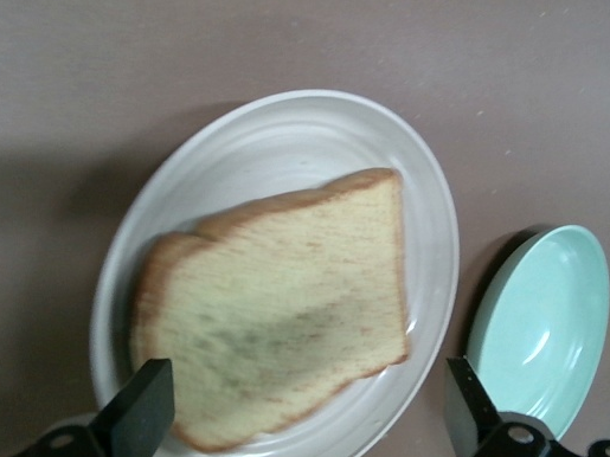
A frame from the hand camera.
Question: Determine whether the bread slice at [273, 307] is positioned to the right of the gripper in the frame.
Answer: no

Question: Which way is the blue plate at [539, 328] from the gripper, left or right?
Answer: right

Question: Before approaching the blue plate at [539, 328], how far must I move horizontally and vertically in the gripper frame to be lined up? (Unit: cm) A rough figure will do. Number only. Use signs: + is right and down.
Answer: (19, 8)

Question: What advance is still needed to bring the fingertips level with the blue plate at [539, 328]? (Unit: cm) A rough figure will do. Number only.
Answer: 23

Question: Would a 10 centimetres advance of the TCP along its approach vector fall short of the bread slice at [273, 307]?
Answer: no

